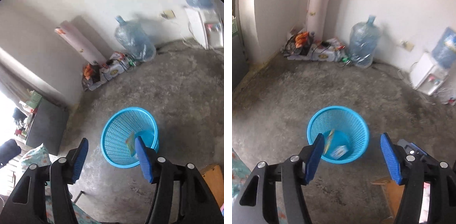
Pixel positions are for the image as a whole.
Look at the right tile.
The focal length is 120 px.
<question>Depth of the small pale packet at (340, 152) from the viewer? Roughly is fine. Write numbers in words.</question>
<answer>Sixty-two centimetres</answer>
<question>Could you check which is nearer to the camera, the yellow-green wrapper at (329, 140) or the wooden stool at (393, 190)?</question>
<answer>The wooden stool</answer>
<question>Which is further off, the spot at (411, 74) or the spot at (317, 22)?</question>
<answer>The spot at (411, 74)</answer>
